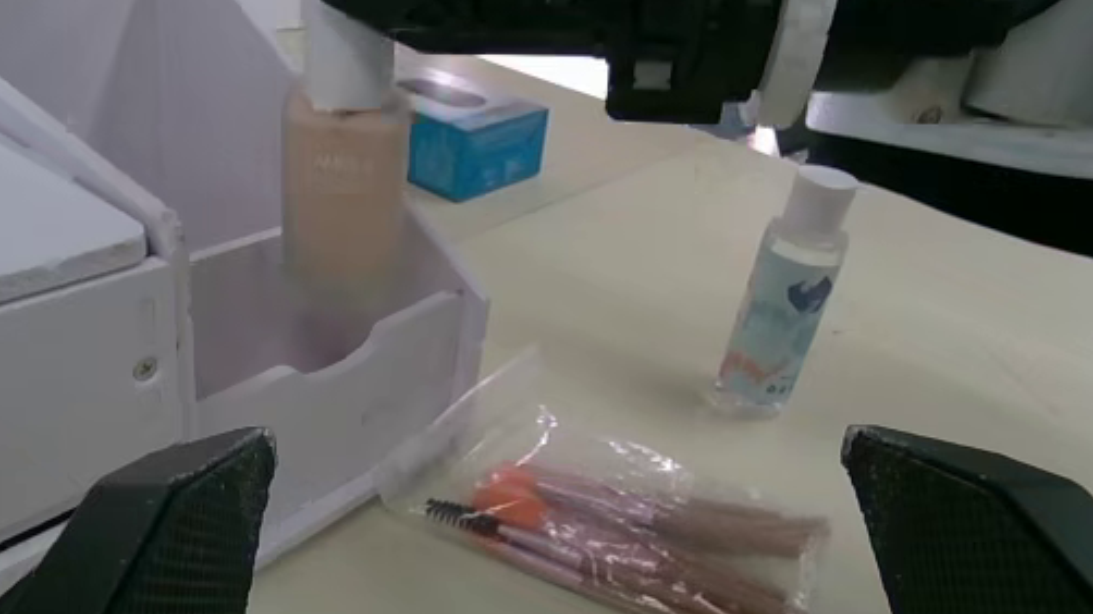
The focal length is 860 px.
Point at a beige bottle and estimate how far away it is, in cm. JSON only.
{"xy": [347, 123], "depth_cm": 22.9}
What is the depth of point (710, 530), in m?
0.297
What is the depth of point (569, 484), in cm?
31.2
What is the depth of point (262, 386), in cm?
22.3
